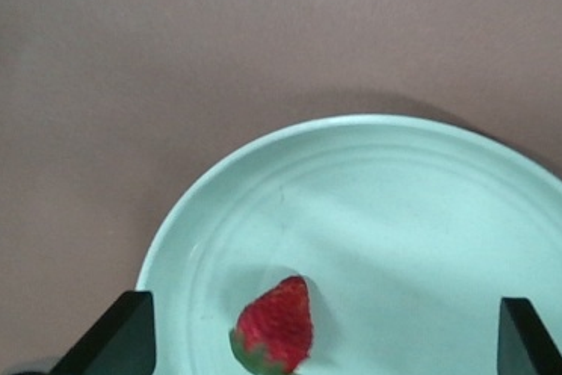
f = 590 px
1. find the forward offset of the plate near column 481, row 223 from the fingertips along the approach axis
5.6 centimetres
2. Current distance from fingertips to the strawberry?
6.9 centimetres
3. Which direction and how far sideways to align the fingertips with the plate?
right: 5.4 centimetres
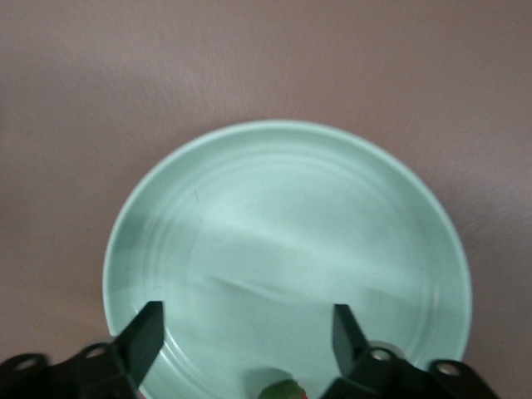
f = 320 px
4. find the forward offset of the plate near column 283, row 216 from the fingertips along the approach axis
3.0 centimetres
5. Which direction and how far sideways to align the fingertips with the plate?
right: 1.9 centimetres
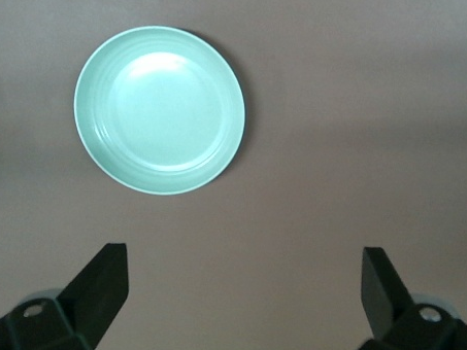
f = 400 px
6. find the forward offset of the plate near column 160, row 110 from the fingertips along the approach axis
32.3 centimetres
7. Which direction and how far sideways to align the fingertips with the plate?
left: 12.3 centimetres
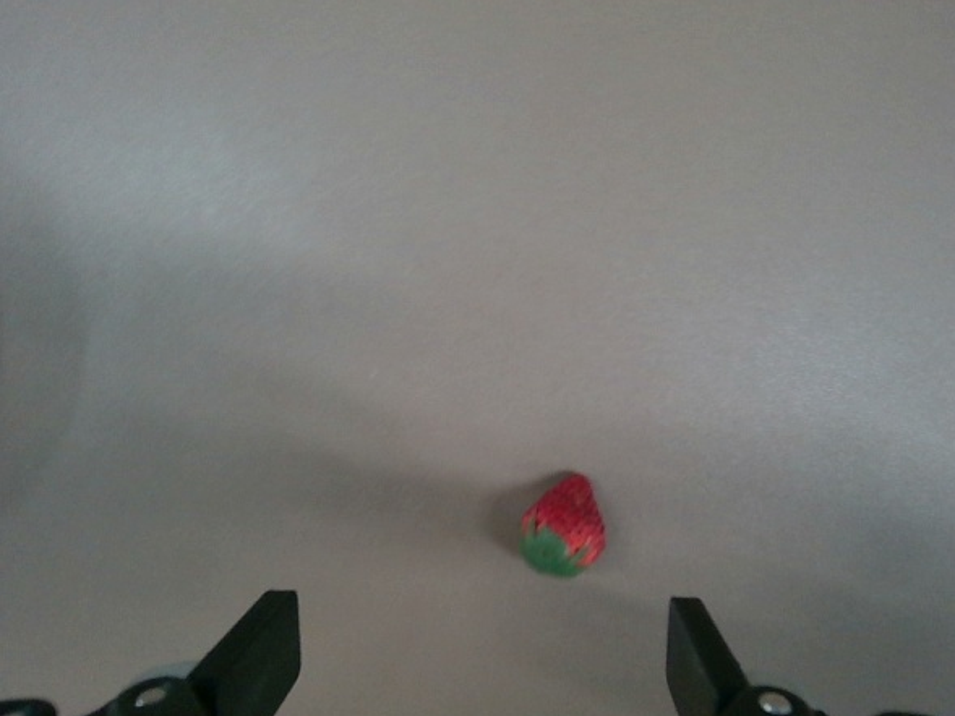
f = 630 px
8. find the forward offset of the strawberry from the fingertips along the approach axis
5.4 centimetres
9. Which direction and how far sideways to align the fingertips with the strawberry?
right: 2.3 centimetres
